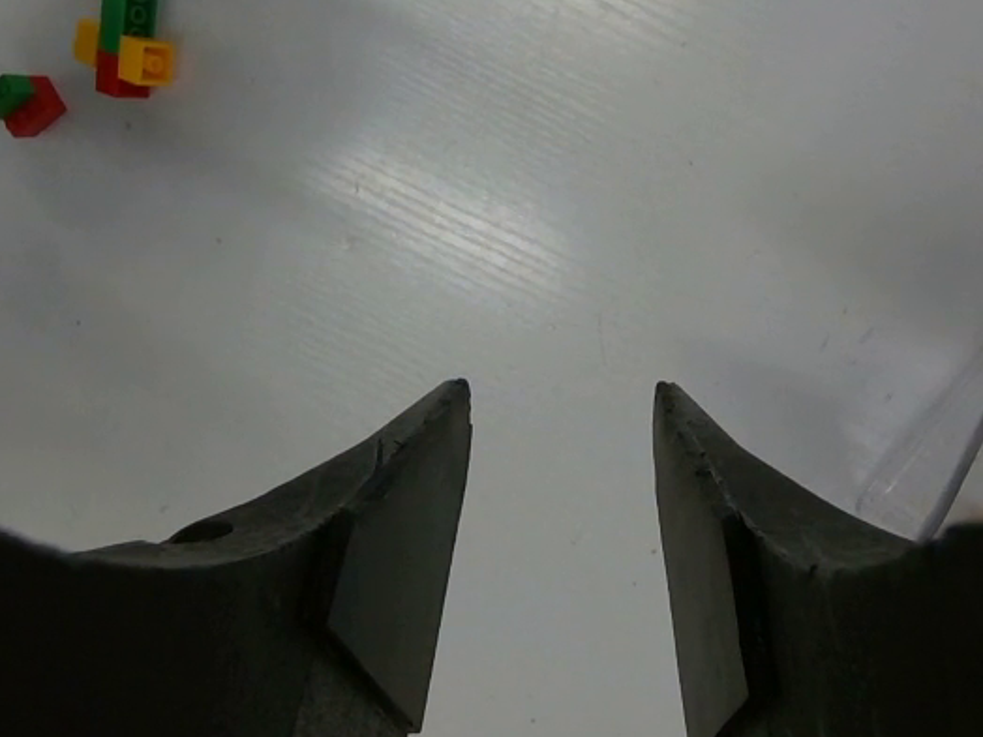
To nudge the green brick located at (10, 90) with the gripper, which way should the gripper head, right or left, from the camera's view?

left

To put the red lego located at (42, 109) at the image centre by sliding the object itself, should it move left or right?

right

